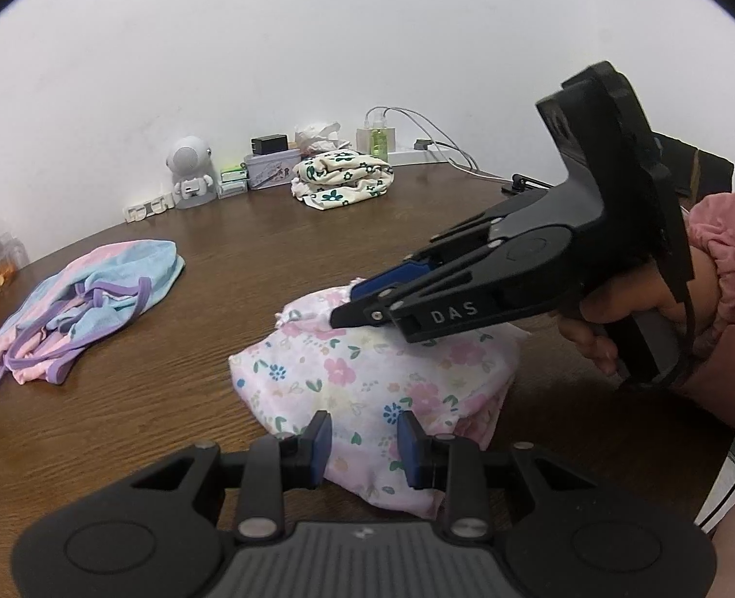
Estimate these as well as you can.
Tell me: the surface at (595, 160) or the pink floral garment @ (375, 374), which is nearer the camera?
A) the surface at (595, 160)
B) the pink floral garment @ (375, 374)
Answer: A)
What's the z-distance of the surface at (131, 340) from the camera?
A) 4.5 in
B) 9.9 in
Answer: B)
Which is the far one, the surface at (171, 398) or the surface at (587, 90)?
A) the surface at (587, 90)
B) the surface at (171, 398)
Answer: B)
Judging by depth only, is the surface at (472, 139) nearer to the viewer than the surface at (494, 366)?
A) Yes
B) No
Answer: B)
how far between the pink floral garment @ (375, 374) and the surface at (587, 90)
A) 5.5 in
B) 3.5 in
Answer: A)
Find the real distance, not the image one, between the surface at (595, 160) and the surface at (171, 398).
A) 4.9 in
B) 9.9 in
Answer: B)
Depth estimate for the surface at (446, 238), please.
A) 4.4 in
B) 8.6 in
Answer: B)
